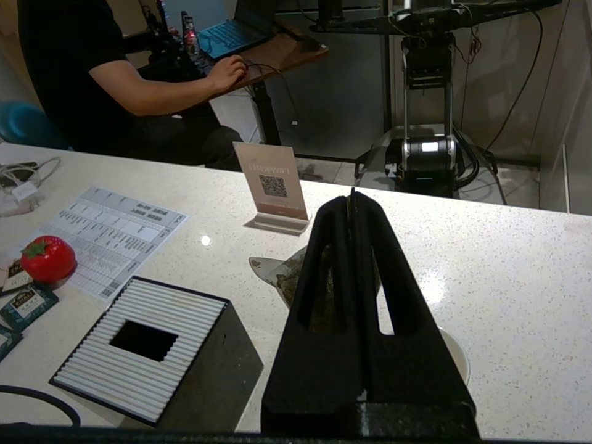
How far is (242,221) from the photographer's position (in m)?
0.736

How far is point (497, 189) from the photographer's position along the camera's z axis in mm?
1504

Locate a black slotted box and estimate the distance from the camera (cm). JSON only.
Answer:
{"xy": [148, 346], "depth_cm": 40.1}

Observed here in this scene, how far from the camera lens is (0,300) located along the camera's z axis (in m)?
0.730

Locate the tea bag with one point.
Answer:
(284, 280)

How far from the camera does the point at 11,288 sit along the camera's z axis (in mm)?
735

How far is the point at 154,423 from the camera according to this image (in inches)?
13.41

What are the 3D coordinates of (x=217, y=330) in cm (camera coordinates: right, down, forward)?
(-8.0, 11.1, 40.9)

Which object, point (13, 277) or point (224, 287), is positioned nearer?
point (224, 287)

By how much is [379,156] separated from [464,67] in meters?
0.508

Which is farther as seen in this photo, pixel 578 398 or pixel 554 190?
pixel 554 190

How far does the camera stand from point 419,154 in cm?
143.2

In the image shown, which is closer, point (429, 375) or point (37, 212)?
point (429, 375)

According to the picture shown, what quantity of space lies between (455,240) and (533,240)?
0.369 ft

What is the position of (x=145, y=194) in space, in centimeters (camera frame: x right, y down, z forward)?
(-31.9, -5.7, 86.0)

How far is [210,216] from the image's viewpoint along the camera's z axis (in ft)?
2.502

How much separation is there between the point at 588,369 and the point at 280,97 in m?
1.638

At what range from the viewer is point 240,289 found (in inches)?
24.51

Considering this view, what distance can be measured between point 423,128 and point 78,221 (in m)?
1.233
